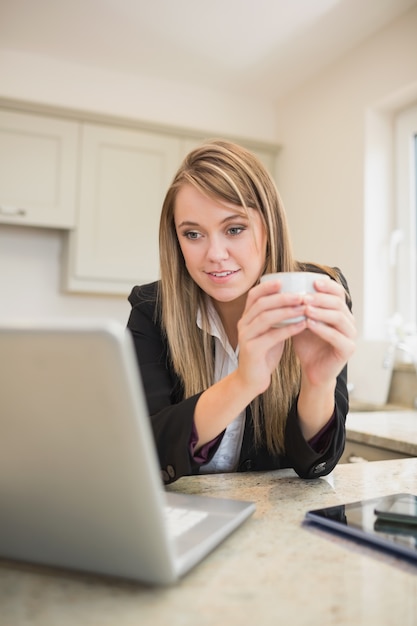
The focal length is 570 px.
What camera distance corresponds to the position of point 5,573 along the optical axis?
20.6 inches

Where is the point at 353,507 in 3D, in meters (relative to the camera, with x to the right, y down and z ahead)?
(0.18, 0.24, 0.70)

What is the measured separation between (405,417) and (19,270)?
7.05 ft

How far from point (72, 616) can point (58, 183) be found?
269cm

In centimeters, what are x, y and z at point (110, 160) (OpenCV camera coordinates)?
(-51, -80, 301)

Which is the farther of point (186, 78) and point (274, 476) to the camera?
point (186, 78)

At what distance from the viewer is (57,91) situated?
2.98m

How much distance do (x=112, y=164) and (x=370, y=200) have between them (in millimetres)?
1325

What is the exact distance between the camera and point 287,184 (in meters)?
3.37

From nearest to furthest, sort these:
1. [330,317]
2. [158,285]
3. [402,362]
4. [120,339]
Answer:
[120,339]
[330,317]
[158,285]
[402,362]

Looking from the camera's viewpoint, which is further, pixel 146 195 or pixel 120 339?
pixel 146 195

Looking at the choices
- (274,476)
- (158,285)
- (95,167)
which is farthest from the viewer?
(95,167)

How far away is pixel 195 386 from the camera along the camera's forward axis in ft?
3.67

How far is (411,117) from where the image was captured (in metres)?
2.68

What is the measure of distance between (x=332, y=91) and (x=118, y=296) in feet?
5.18

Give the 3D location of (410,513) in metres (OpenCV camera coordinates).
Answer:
(0.23, 0.23, 0.65)

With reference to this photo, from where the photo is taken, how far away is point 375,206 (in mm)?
2740

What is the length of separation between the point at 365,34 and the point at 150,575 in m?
2.73

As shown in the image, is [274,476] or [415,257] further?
[415,257]

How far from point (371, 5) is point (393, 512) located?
233 cm

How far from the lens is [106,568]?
1.62 ft

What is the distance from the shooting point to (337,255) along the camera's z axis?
114 inches

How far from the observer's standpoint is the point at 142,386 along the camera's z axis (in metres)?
1.07
